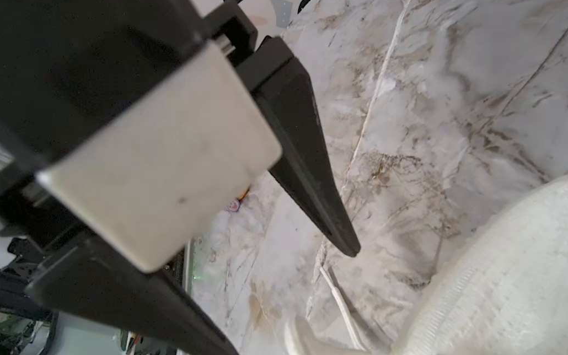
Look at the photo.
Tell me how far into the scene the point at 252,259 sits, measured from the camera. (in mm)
About 345 millimetres.
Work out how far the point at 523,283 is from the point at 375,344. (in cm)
About 10.1 centimetres.
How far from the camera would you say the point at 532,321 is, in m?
About 0.124 metres.
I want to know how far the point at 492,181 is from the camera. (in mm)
About 201 millimetres.
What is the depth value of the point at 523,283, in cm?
About 13.5 centimetres.
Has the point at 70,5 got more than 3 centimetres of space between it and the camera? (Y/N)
Y.
